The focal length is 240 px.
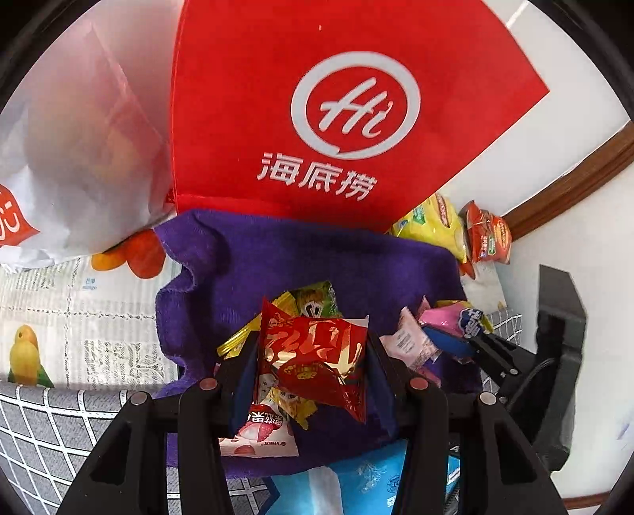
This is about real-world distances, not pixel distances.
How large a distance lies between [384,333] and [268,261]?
0.465ft

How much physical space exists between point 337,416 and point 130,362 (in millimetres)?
184

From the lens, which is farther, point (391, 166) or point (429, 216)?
point (429, 216)

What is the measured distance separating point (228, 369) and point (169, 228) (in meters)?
0.136

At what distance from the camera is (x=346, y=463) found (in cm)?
14.1

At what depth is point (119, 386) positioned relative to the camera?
0.134m

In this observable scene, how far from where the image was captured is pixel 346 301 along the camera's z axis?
0.806 feet

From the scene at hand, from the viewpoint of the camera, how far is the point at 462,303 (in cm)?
23.1

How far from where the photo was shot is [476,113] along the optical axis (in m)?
0.115

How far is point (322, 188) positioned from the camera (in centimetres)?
19.1

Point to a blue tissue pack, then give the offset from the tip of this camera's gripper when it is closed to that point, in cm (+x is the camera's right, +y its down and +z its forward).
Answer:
(356, 483), offset (3.2, 11.4, -0.5)

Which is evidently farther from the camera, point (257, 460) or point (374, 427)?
point (374, 427)

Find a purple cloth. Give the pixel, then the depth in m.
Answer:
[277, 269], 0.229 m

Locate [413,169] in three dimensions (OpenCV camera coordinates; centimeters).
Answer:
(8.3, -8.8, 17.6)

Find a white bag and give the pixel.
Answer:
[79,150]

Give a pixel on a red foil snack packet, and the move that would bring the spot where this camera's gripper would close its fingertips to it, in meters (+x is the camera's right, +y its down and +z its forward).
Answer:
[317,358], offset (0.002, -0.001, -0.035)

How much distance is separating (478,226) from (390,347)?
0.357 metres

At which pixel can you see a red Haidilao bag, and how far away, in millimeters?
(337, 118), 131 millimeters

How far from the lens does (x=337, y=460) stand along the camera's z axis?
0.477 feet

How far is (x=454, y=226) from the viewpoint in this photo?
344 mm

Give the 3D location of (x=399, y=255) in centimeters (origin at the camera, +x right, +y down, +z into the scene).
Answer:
(10.5, -2.4, 28.3)

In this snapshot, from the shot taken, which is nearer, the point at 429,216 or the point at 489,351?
the point at 489,351
